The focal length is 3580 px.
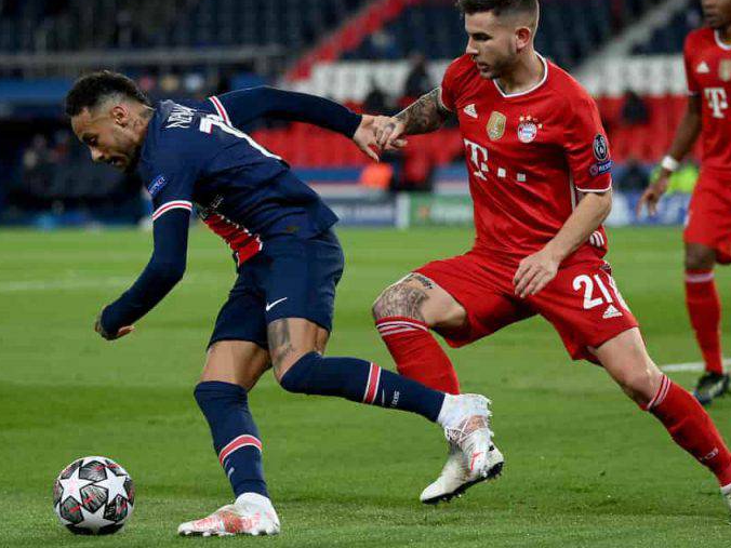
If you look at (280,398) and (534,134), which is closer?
(534,134)

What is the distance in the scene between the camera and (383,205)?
7238cm

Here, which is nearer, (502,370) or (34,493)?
(34,493)

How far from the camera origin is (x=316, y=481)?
16078 mm

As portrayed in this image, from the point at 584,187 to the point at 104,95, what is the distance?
2.10m

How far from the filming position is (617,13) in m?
76.4

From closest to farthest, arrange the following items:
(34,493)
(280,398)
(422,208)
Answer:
(34,493) < (280,398) < (422,208)

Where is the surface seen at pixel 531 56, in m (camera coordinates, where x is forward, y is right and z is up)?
(14.02, 0.65, 0.85)

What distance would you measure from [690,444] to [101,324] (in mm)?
2439

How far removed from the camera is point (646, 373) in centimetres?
1367

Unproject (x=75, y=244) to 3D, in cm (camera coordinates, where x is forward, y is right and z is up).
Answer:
(6105, -495, 50)

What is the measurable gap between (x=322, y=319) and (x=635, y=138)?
5846 cm

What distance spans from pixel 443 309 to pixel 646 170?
53.7 m

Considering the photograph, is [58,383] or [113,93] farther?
[58,383]

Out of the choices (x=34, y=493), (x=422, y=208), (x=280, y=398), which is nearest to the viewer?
(x=34, y=493)

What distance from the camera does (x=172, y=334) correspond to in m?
30.3

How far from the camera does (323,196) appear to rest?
71997mm

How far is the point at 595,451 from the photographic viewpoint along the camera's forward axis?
58.1ft

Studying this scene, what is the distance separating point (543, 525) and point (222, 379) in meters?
1.32

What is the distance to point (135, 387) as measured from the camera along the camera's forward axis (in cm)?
2328

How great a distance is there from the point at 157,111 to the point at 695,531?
2.49m

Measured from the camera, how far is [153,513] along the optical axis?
46.9 feet

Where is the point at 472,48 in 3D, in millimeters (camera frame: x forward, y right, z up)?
(13774, 410, 870)
